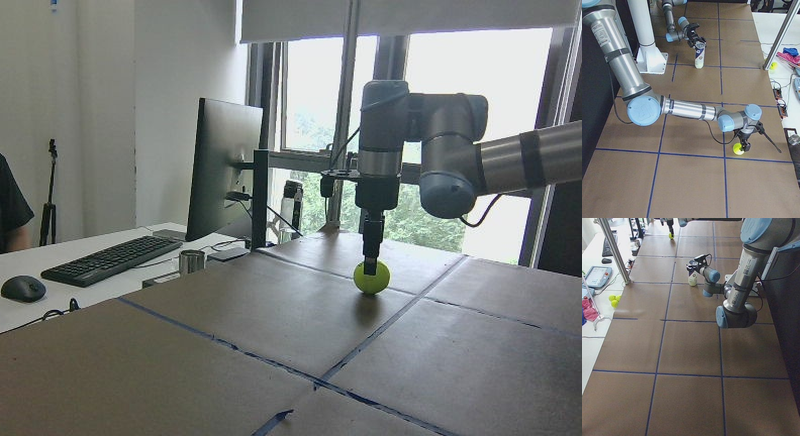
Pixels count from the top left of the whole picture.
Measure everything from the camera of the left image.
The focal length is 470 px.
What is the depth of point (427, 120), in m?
0.720
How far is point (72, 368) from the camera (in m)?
0.582
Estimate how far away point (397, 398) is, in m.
0.559
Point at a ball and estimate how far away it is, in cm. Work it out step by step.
Location: (375, 280)
Opposite edges: (354, 280), (390, 275)
Size in the image = sqrt((390 - 354)^2 + (280 - 275)^2) = 36 px
True size: about 6.7 cm
Depth = focal length * true size / size in the image = 470 * 6.7 / 36 = 87.5 cm
